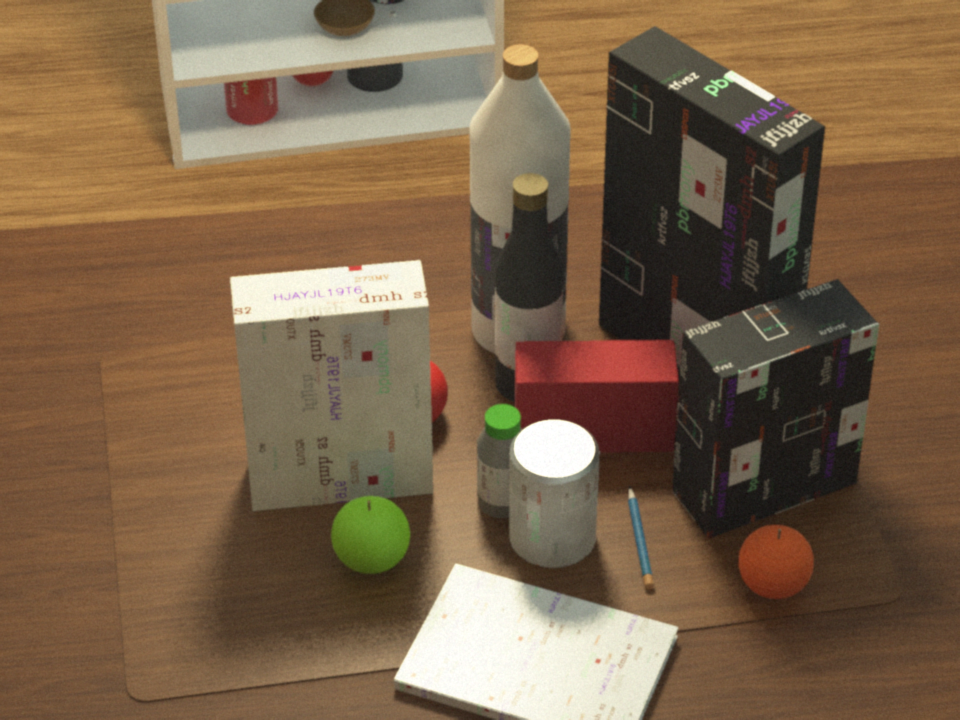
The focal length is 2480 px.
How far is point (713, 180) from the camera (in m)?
2.081
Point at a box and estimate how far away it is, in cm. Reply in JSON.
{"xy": [335, 383], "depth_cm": 205.5}
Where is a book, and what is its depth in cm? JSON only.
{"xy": [533, 653], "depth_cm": 201.1}
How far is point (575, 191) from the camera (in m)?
2.467
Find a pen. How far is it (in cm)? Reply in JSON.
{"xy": [640, 541], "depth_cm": 210.5}
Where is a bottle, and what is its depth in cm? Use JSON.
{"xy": [496, 459], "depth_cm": 209.0}
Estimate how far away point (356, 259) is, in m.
2.392
